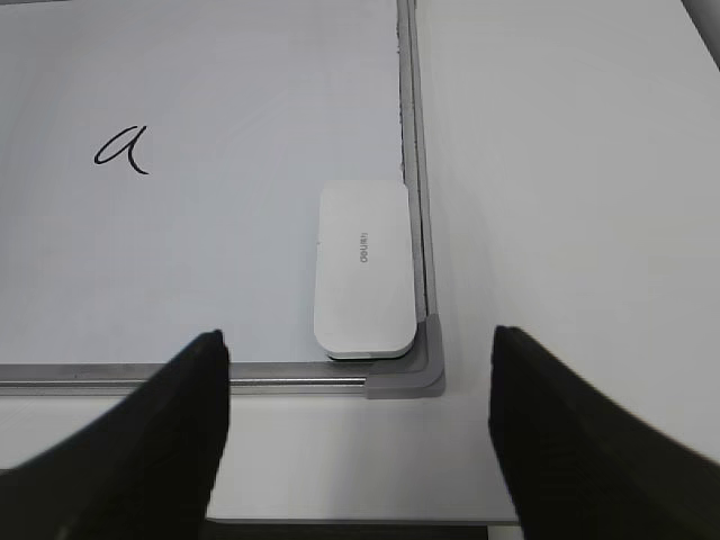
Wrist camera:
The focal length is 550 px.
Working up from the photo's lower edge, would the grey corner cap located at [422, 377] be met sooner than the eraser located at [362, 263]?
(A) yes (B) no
(A)
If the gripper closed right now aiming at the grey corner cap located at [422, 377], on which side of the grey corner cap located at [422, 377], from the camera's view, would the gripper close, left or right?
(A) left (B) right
(A)
